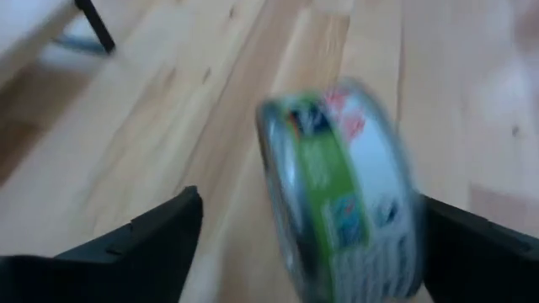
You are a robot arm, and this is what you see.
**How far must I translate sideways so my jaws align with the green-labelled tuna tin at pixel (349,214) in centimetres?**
About 1 cm right.

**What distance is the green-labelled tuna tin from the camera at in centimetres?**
Its depth is about 7 cm.

